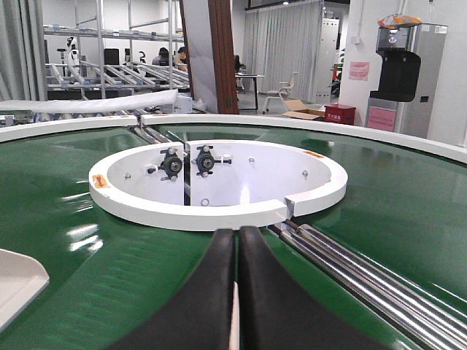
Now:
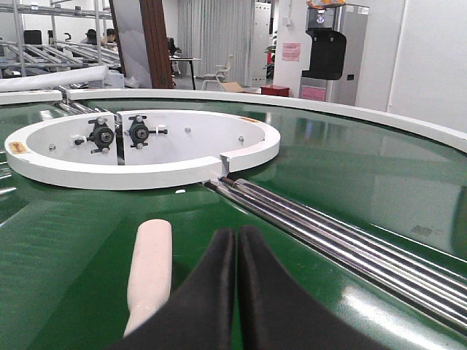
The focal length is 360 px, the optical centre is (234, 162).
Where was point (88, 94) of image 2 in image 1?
[160, 119]
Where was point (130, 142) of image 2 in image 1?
[196, 170]
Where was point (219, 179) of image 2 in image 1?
[283, 222]
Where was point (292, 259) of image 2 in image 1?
[359, 329]
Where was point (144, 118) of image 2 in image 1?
[211, 148]
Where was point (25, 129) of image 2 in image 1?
[106, 160]
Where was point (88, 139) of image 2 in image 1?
[159, 168]
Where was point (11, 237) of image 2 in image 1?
[93, 276]
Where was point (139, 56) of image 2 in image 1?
[207, 80]
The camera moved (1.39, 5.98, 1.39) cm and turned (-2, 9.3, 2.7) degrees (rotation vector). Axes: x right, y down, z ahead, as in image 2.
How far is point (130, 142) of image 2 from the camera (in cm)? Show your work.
Match in image 1: (196, 170)
Lens distortion: small
Without the rotation = (196, 170) rotated by (2, -9.3, -2.7) degrees = (136, 161)
Shift in y = 161 - 142 = 19 px
Pixels from centre = 161 - 162 = -1 px
Depth = (focal length · move down - pixels from centre · move ahead) / shift = (360 · 5.98 - (-1) · 1.39) / 19 = (2152.8 - (-1.39)) / 19 = 2154.19 / 19 = 113.4 cm
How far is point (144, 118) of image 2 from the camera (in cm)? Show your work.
Match in image 1: (211, 148)
Lens distortion: small
Without the rotation = (211, 148) rotated by (2, -9.3, -2.7) degrees = (150, 137)
Shift in y = 137 - 118 = 19 px
Pixels from centre = 137 - 162 = -25 px
Depth = (focal length · move down - pixels from centre · move ahead) / shift = (360 · 5.98 - (-25) · 1.39) / 19 = (2152.8 - (-34.75)) / 19 = 2187.55 / 19 = 115.1 cm
